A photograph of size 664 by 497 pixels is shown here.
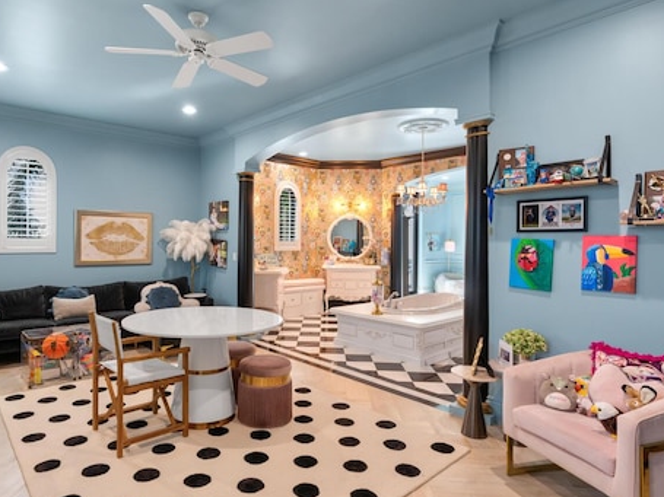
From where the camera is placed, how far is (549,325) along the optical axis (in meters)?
3.37

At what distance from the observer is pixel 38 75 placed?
4130 millimetres

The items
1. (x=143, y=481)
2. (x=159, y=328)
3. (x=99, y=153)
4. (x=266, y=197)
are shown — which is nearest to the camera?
(x=143, y=481)

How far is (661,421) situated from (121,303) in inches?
223

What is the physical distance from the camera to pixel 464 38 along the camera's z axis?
3644 mm

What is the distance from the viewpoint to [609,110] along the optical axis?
3.11 meters

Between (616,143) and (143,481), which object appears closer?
(143,481)

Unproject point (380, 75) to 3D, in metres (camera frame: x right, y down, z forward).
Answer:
(0.43, -1.64, 4.26)

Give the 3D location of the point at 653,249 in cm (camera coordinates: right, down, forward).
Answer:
(194, 1, 294)

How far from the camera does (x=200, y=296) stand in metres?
6.21

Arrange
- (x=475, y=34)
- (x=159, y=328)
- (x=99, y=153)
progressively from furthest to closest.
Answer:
(x=99, y=153) > (x=475, y=34) > (x=159, y=328)

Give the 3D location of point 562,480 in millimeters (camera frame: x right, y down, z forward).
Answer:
(1335, 1363, 2780)

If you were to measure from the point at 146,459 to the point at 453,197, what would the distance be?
950 centimetres

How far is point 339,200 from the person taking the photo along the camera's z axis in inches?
347

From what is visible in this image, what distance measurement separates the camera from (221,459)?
2.74 meters

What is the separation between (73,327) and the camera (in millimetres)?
4514

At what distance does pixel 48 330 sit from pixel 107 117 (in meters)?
2.88

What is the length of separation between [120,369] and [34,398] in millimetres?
1626

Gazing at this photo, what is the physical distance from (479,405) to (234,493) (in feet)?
6.00

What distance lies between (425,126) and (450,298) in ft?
8.12

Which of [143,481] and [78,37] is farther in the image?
[78,37]

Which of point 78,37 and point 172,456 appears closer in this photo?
point 172,456

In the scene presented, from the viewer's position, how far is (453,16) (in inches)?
133
